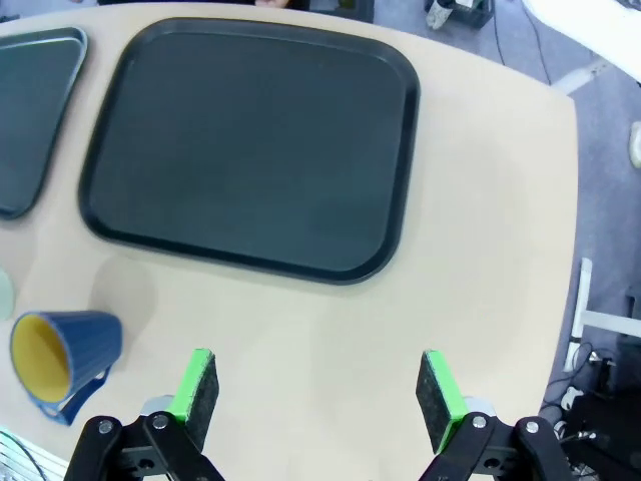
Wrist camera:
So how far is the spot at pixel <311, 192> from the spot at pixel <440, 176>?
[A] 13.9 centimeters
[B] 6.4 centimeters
A
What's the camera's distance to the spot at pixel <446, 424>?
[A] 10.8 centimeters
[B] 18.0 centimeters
A
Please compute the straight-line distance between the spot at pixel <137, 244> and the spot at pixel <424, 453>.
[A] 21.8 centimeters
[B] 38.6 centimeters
B
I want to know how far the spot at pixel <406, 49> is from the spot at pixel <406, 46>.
0.5 centimeters.
